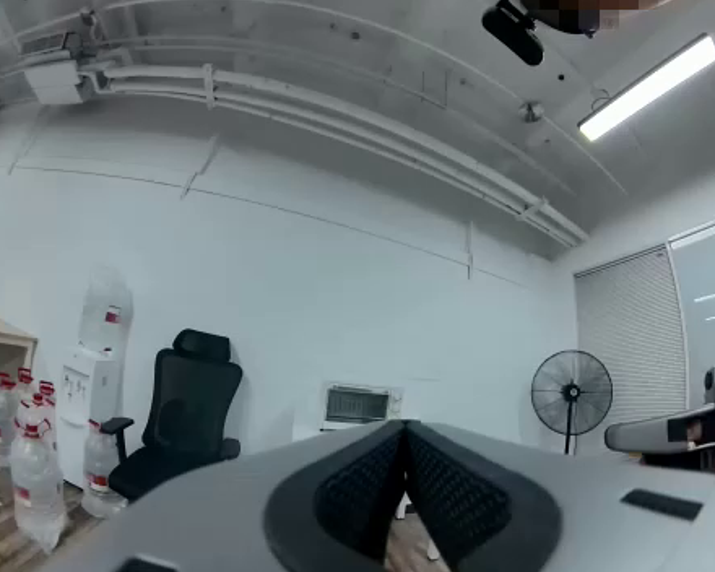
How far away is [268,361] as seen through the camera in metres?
1.49

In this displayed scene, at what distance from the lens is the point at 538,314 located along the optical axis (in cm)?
214.5

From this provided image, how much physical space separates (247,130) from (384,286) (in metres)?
1.79

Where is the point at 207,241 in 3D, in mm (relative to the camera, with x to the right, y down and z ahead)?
(-1036, -311, 1590)

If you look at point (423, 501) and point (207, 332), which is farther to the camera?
point (207, 332)

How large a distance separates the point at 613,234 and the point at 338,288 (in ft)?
9.10

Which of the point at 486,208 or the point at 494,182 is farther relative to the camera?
the point at 486,208

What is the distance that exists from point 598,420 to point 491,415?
0.97m

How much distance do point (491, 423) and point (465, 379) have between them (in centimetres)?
49.6

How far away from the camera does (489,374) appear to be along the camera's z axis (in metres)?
1.82

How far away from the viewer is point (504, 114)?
1.93 meters

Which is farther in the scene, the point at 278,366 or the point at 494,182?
the point at 494,182

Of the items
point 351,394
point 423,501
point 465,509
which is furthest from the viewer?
point 351,394

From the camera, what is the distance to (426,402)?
163.6cm

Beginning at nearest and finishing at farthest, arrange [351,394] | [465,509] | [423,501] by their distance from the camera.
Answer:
[465,509] < [423,501] < [351,394]

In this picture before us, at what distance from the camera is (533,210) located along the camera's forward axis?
1836mm

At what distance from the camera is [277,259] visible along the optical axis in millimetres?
1674

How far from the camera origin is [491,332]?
76.19 inches

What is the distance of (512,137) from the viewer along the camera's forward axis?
2102mm

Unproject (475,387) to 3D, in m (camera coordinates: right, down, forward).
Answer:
(0.954, 0.842, 1.755)

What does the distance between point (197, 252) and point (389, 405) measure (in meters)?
1.55

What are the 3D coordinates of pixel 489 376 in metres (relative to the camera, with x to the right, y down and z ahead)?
(1.124, 0.780, 1.815)

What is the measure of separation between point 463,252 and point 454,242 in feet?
0.42
